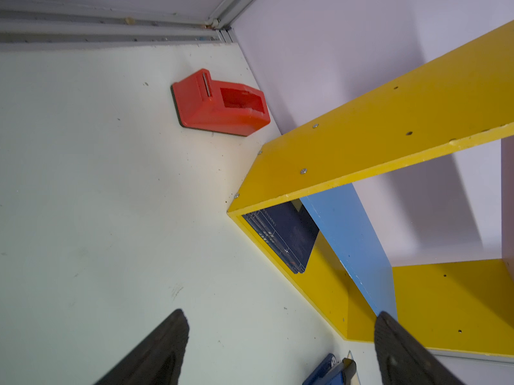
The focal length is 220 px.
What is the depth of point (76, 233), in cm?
20.6
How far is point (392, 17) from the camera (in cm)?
42.3
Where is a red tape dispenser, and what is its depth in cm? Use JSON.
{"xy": [220, 103], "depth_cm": 32.2}
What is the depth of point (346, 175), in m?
0.246
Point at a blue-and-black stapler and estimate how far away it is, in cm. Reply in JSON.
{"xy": [329, 370], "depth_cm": 49.4}
